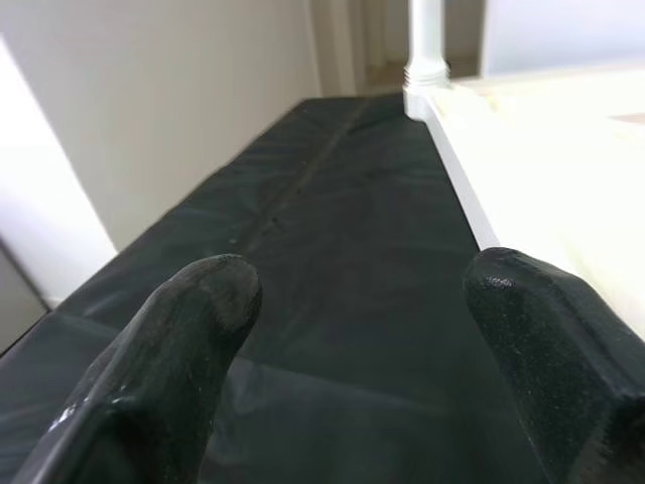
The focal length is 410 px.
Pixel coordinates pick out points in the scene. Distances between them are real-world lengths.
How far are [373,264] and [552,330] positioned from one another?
23.5cm

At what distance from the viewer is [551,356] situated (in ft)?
0.234

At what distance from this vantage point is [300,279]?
0.972ft

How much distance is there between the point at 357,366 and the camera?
0.731 ft

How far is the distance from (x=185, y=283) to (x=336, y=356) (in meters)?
0.167

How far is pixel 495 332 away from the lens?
88 millimetres

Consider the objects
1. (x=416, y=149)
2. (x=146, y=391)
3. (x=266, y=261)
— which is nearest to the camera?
(x=146, y=391)

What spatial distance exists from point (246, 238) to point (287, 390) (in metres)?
0.167

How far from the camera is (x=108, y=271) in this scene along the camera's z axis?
0.352m

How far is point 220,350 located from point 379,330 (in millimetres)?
177

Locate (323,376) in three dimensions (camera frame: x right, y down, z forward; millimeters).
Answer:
(-2, 72, 219)

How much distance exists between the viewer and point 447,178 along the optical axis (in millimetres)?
398

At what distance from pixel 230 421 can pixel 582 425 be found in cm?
17.7

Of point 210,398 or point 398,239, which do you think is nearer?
point 210,398

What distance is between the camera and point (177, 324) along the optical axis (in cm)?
6.8

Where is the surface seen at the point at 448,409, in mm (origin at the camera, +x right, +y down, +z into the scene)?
(58, 79, 191)

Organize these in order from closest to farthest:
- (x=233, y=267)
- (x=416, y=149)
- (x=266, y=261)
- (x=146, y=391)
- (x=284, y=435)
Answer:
(x=146, y=391)
(x=233, y=267)
(x=284, y=435)
(x=266, y=261)
(x=416, y=149)

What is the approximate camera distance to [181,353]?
0.065 meters

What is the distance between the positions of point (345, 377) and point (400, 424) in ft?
0.128

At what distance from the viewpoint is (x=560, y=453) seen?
6.7cm

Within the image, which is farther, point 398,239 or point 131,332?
point 398,239

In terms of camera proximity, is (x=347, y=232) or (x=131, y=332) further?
(x=347, y=232)

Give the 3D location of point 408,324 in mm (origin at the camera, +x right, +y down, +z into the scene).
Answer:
(50, 50, 246)
